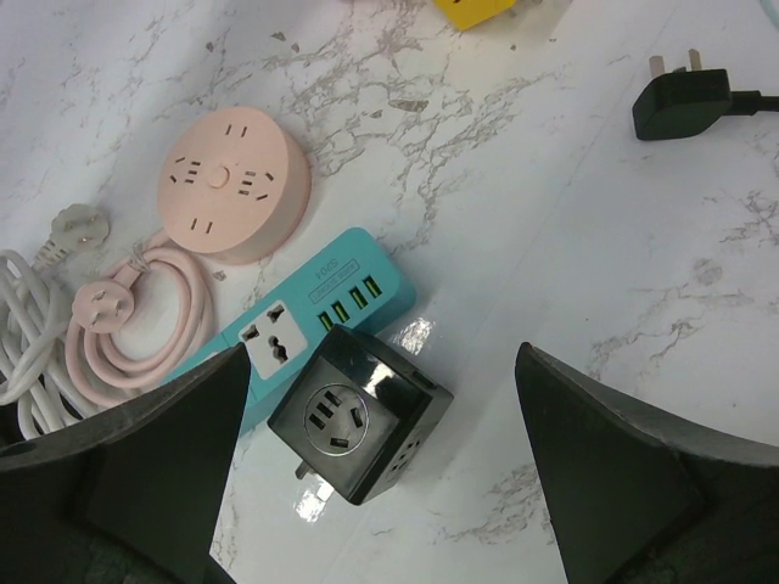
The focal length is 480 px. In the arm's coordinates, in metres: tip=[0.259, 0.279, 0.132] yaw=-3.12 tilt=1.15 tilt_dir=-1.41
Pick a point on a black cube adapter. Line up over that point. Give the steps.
Black cube adapter: pixel (362, 415)
Where the gripper would land: (445, 383)
Offset right in the image ≈ -0.029 m
Offset up in the image ≈ -0.016 m
Image right, in the arm's axes = (cos(yaw), sin(yaw)) = (cos(-3.12), sin(-3.12)) = (-1.000, -0.022)
Image up, in the arm's axes = (-sin(yaw), cos(yaw)) = (0.022, -1.000)
Move = offset right × image right + offset up × image up = -0.029 × (-1.000, -0.022) + (-0.016) × (0.022, -1.000) = (0.029, 0.017) m
New position = tip + move = (0.259, 0.279) + (0.029, 0.017) = (0.288, 0.296) m
Length of the move = √(0.029² + 0.017²) = 0.034 m
Lined up to begin with (within 0.02 m)? 0.034 ≥ 0.02, so no
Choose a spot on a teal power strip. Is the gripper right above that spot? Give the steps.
Teal power strip: pixel (330, 293)
Where the gripper would land: (445, 383)
Offset right in the image ≈ -0.058 m
Offset up in the image ≈ 0.048 m
Image right, in the arm's axes = (cos(yaw), sin(yaw)) = (cos(-3.12), sin(-3.12)) = (-1.000, -0.022)
Image up, in the arm's axes = (-sin(yaw), cos(yaw)) = (0.022, -1.000)
Move = offset right × image right + offset up × image up = -0.058 × (-1.000, -0.022) + 0.048 × (0.022, -1.000) = (0.059, -0.047) m
New position = tip + move = (0.259, 0.279) + (0.059, -0.047) = (0.318, 0.232) m
Length of the move = √(0.059² + (-0.047)²) = 0.075 m
Lined up (within 0.02 m)? 0.075 ≥ 0.02, so no
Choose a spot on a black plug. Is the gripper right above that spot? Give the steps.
Black plug: pixel (682, 102)
Where the gripper would land: (445, 383)
Offset right in the image ≈ 0.121 m
Offset up in the image ≈ 0.120 m
Image right, in the arm's axes = (cos(yaw), sin(yaw)) = (cos(-3.12), sin(-3.12)) = (-1.000, -0.022)
Image up, in the arm's axes = (-sin(yaw), cos(yaw)) = (0.022, -1.000)
Move = offset right × image right + offset up × image up = 0.121 × (-1.000, -0.022) + 0.120 × (0.022, -1.000) = (-0.118, -0.123) m
New position = tip + move = (0.259, 0.279) + (-0.118, -0.123) = (0.141, 0.156) m
Length of the move = √((-0.118)² + (-0.123)²) = 0.170 m
Lined up (within 0.02 m)? 0.170 ≥ 0.02, so no
